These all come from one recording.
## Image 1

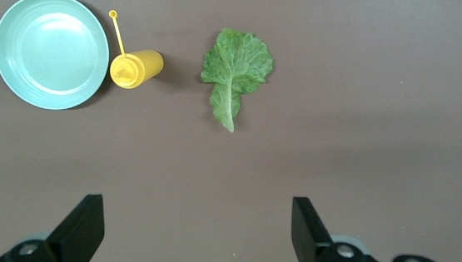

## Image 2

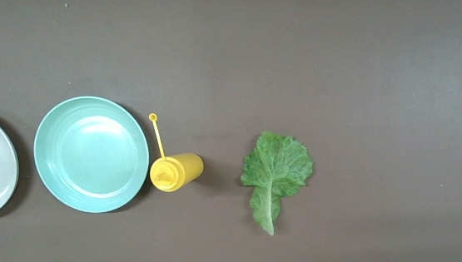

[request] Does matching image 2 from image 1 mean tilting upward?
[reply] yes
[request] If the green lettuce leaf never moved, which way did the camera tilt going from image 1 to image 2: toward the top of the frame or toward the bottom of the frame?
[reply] toward the top of the frame
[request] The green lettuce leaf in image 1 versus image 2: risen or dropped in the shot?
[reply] risen
